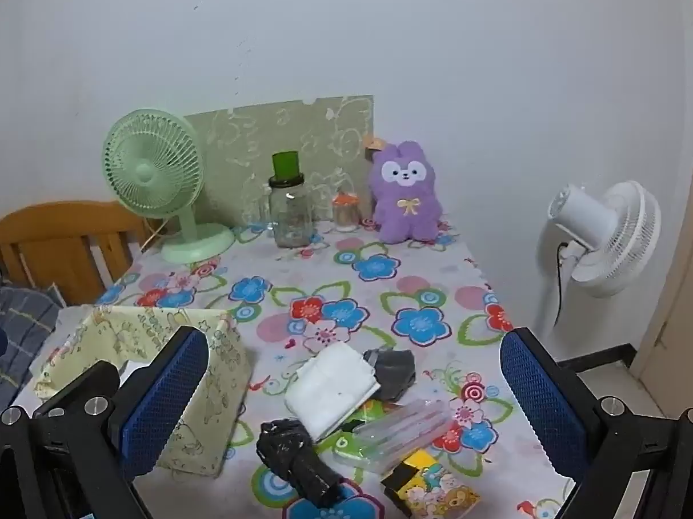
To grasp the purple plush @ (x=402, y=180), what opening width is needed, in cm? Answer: 12 cm
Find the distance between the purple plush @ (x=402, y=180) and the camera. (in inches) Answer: 27 in
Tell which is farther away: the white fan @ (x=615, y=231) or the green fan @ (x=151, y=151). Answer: The white fan
